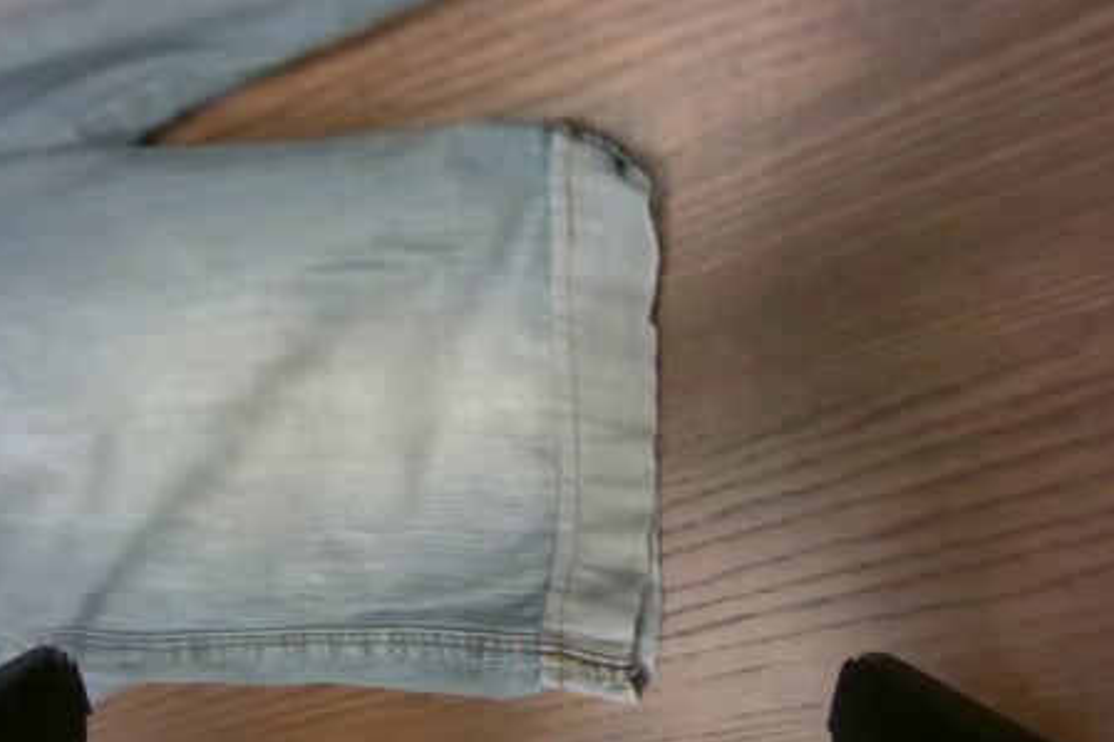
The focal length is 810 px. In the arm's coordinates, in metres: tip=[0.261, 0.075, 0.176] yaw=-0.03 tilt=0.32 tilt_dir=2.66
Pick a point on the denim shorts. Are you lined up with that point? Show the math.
Denim shorts: pixel (184, 413)
Where the gripper would land: (622, 356)
Offset right in the image: about -0.173 m
Offset up in the image: about -0.038 m
Image right, in the arm's axes = (cos(yaw), sin(yaw)) = (cos(-0.03), sin(-0.03)) = (1.000, -0.030)
Image up, in the arm's axes = (-sin(yaw), cos(yaw)) = (0.030, 1.000)
Move = offset right * image right + offset up * image up = -0.173 * (1.000, -0.030) + (-0.038) * (0.030, 1.000) = (-0.174, -0.033) m
New position = tip + move = (0.261, 0.075) + (-0.174, -0.033) = (0.087, 0.042) m
Length of the move = sqrt((-0.174)^2 + (-0.033)^2) = 0.177 m
Lined up (within 0.02 m)? 0.177 >= 0.02, so no
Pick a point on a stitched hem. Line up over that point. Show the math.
Stitched hem: pixel (604, 589)
Where the gripper would land: (622, 356)
Offset right in the image: about 0.000 m
Offset up in the image: about -0.079 m
Image right, in the arm's axes = (cos(yaw), sin(yaw)) = (cos(-0.03), sin(-0.03)) = (1.000, -0.030)
Image up, in the arm's axes = (-sin(yaw), cos(yaw)) = (0.030, 1.000)
Move = offset right * image right + offset up * image up = 0.000 * (1.000, -0.030) + (-0.079) * (0.030, 1.000) = (-0.002, -0.079) m
New position = tip + move = (0.261, 0.075) + (-0.002, -0.079) = (0.259, -0.004) m
Length of the move = sqrt((-0.002)^2 + (-0.079)^2) = 0.079 m
Lined up before the move (within 0.02 m)? 0.079 >= 0.02, so no
